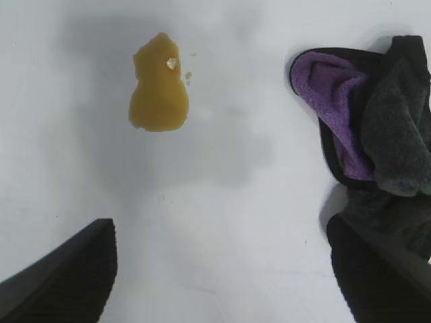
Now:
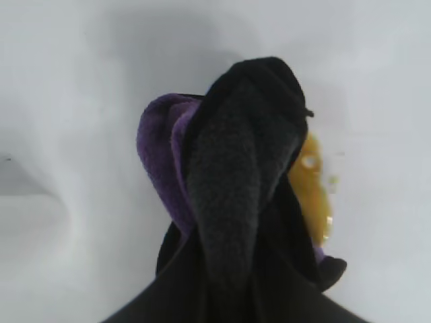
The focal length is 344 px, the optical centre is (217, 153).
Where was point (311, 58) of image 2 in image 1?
out of view
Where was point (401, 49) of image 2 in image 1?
out of view
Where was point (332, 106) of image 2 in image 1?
[185, 20]
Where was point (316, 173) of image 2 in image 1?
[178, 72]
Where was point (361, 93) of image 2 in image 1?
[204, 8]
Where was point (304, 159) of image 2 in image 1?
[168, 62]
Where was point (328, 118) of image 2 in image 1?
[183, 29]
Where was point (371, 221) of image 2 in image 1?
[216, 102]
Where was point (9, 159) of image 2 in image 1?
out of view
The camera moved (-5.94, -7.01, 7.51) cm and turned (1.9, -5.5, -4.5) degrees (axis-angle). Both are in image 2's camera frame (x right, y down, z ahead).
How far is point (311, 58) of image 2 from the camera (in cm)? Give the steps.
Match in image 1: out of view, so can't triangulate
Depth by eye ≈ 21.2 cm
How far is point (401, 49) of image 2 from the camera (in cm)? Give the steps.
Match in image 1: out of view, so can't triangulate
Depth by eye ≈ 19.6 cm
